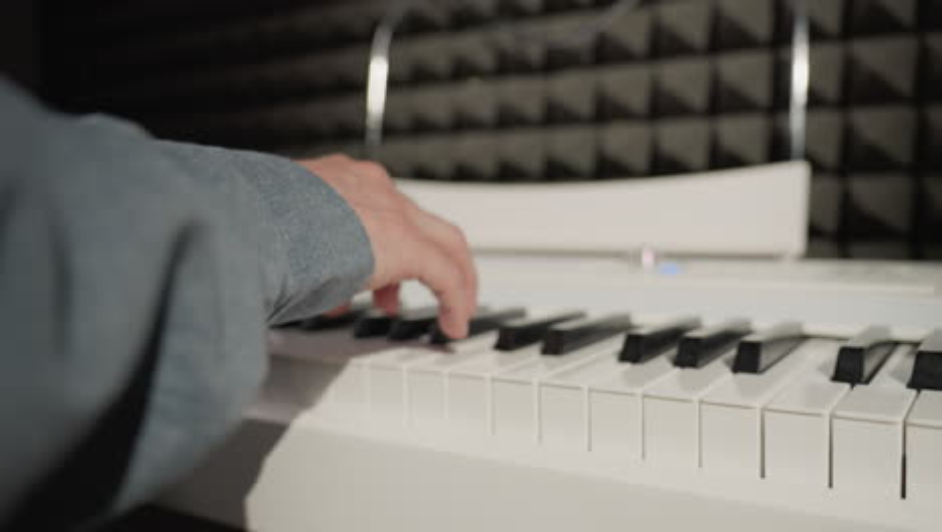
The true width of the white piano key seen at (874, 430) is 2 centimetres.
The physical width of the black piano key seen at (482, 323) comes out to 1 centimetre.
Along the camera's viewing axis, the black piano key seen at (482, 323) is 44 centimetres out.
